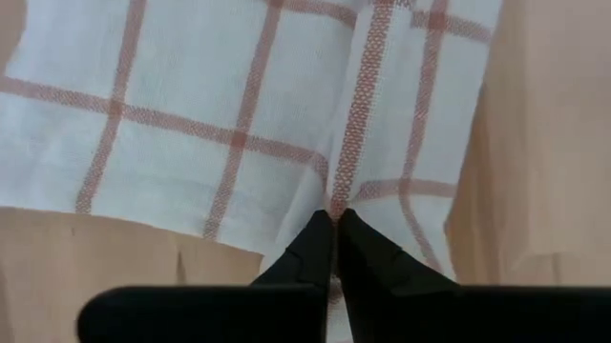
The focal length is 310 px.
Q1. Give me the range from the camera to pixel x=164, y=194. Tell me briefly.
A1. The distance from the camera to pixel x=164, y=194 is 13.5cm.

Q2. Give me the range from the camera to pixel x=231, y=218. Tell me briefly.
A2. The distance from the camera to pixel x=231, y=218 is 13.6cm.

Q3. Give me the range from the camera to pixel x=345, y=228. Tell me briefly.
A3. The distance from the camera to pixel x=345, y=228 is 9.0cm.

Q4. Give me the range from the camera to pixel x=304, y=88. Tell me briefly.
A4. The distance from the camera to pixel x=304, y=88 is 13.2cm.

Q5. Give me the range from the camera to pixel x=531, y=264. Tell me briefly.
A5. The distance from the camera to pixel x=531, y=264 is 15.6cm.

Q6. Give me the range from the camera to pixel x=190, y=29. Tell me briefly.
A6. The distance from the camera to pixel x=190, y=29 is 12.8cm.

